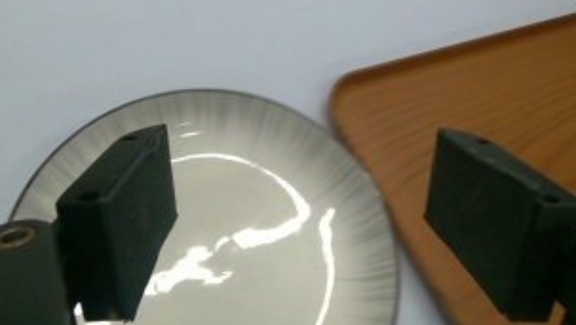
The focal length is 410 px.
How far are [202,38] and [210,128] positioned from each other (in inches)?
3.44

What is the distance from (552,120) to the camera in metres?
0.320

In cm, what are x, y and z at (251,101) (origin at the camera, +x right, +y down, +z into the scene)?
(-2.1, -3.5, 23.6)

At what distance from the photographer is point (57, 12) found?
279mm

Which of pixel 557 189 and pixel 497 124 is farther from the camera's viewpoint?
pixel 497 124

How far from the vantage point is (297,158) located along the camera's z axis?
241mm

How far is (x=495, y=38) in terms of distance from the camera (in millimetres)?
340

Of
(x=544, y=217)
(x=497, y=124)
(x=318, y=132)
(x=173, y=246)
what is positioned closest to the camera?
(x=544, y=217)

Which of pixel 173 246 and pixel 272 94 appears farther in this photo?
pixel 272 94

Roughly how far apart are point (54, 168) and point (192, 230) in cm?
7.5

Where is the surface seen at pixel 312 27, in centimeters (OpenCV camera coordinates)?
(1.9, -10.4, 32.0)

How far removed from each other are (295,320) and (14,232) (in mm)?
157

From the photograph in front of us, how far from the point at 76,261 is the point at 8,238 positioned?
0.012 m

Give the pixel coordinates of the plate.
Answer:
(251, 251)

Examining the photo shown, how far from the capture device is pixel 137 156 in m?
0.089

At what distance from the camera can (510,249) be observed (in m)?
0.083

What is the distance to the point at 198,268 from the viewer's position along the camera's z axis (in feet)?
0.679

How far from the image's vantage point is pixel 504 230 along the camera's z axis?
0.279ft
